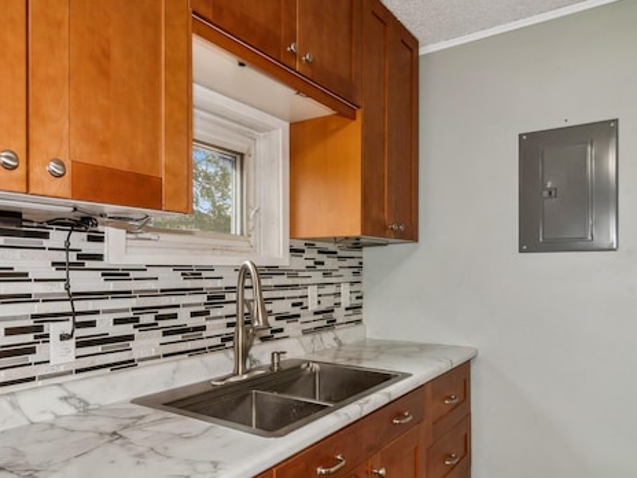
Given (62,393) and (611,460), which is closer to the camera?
(62,393)

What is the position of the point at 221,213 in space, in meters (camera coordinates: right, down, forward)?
(-0.38, -0.10, 1.92)

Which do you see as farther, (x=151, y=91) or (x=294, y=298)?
(x=294, y=298)

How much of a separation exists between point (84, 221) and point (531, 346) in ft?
6.17

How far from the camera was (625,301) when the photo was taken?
2.02 meters

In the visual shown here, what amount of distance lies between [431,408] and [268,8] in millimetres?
1471

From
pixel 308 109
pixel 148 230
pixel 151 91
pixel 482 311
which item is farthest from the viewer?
pixel 482 311

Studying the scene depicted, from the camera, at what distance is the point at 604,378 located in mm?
2044

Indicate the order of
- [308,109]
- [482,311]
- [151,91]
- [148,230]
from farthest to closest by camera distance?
1. [482,311]
2. [308,109]
3. [148,230]
4. [151,91]

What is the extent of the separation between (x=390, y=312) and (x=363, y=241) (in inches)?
18.1

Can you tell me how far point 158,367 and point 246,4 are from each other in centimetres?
108

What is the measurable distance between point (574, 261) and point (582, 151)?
1.51 ft

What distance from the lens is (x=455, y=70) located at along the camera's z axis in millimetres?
2430

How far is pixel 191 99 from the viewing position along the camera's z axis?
1.18 metres

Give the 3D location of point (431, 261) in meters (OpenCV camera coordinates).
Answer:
(0.56, 0.11, 2.44)

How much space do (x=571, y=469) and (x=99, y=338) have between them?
6.44 feet

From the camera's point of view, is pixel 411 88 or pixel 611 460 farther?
pixel 411 88

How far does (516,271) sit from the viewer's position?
2235 millimetres

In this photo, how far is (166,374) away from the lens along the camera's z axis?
4.85 feet

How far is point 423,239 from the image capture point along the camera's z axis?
2.47 meters

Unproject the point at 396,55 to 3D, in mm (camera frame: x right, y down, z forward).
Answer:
(346, -820, 2254)

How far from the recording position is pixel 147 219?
1.23 m

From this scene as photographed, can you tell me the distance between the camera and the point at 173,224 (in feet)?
5.55
